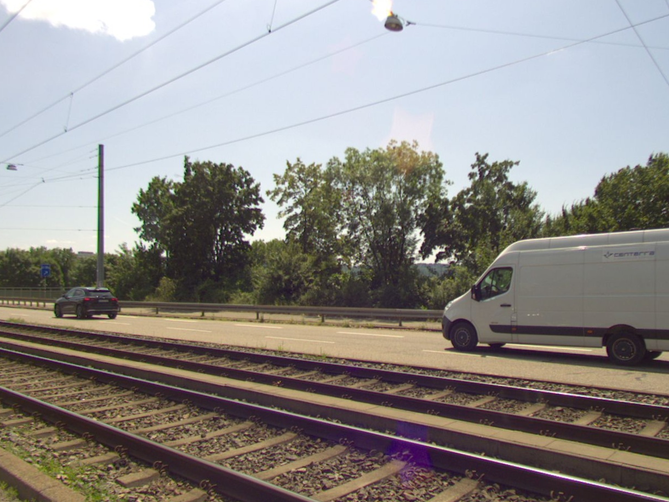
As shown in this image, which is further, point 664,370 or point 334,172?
point 334,172

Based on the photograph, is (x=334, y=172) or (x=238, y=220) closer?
(x=334, y=172)

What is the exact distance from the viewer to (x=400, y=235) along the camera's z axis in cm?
3124

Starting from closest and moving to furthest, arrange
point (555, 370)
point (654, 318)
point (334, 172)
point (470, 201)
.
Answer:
point (555, 370) → point (654, 318) → point (470, 201) → point (334, 172)

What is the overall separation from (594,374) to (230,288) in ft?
92.2

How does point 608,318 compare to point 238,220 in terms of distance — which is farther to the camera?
point 238,220

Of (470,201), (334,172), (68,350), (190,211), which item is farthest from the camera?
(190,211)

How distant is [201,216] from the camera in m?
36.5

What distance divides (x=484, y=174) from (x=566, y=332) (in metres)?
23.4

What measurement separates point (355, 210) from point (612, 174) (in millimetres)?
18023

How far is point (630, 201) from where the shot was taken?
37.9 metres

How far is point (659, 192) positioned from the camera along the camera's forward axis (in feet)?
117

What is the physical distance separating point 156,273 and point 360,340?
3290 centimetres

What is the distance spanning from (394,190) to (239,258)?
1193 centimetres

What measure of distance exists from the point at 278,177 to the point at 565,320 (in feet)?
94.1

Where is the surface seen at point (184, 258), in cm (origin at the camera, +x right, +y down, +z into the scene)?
(-1052, 55, 3859)

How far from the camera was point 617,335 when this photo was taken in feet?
36.0

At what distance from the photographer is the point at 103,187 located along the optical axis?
148 ft

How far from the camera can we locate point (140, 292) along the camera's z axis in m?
41.7

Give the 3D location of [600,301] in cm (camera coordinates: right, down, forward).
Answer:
(551, 101, 1121)

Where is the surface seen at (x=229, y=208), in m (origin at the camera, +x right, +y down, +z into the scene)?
(-7.47, -2.91, 39.03)

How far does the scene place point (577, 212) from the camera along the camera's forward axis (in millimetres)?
40057

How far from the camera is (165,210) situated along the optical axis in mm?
44411
